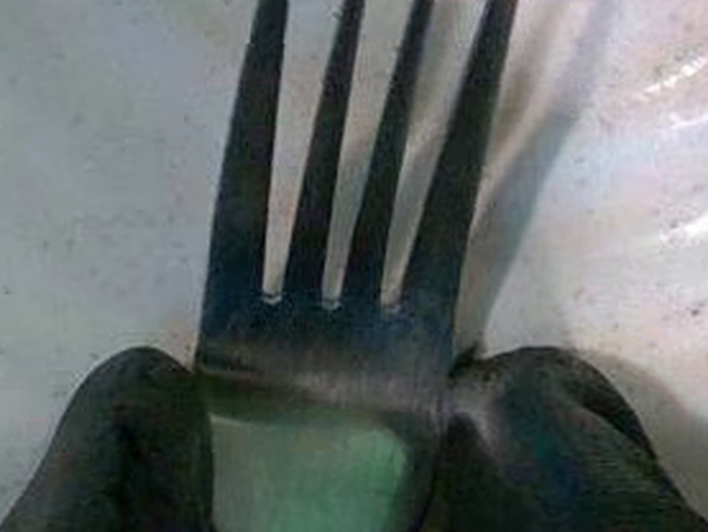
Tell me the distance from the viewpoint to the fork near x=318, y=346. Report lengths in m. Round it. around 0.10 m
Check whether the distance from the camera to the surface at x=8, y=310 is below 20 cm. yes
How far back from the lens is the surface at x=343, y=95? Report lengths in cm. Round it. around 10 cm
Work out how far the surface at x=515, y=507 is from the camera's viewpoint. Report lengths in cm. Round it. around 8 cm
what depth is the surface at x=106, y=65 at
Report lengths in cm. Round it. around 10 cm
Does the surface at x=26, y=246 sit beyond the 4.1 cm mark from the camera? yes
